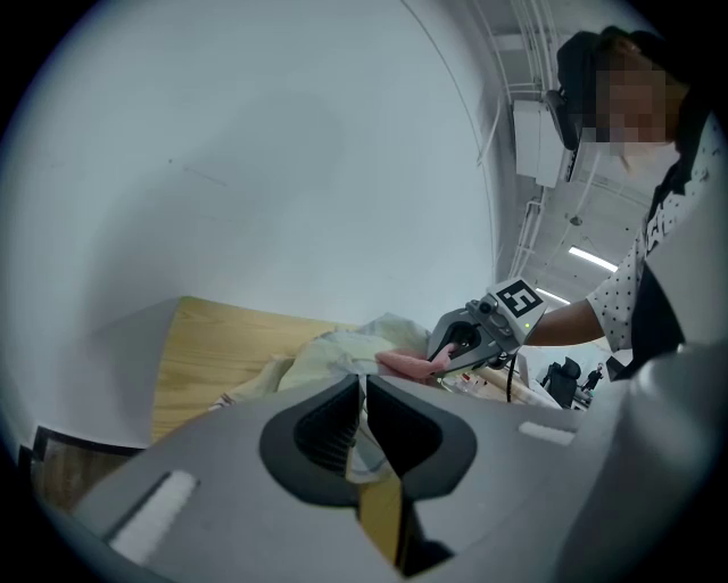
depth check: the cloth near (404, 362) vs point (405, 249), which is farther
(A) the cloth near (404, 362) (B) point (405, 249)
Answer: B
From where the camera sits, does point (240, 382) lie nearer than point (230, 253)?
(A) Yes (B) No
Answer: A
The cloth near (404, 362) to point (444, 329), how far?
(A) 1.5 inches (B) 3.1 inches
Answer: B
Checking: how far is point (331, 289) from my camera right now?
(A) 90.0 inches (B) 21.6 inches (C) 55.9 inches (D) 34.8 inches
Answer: B
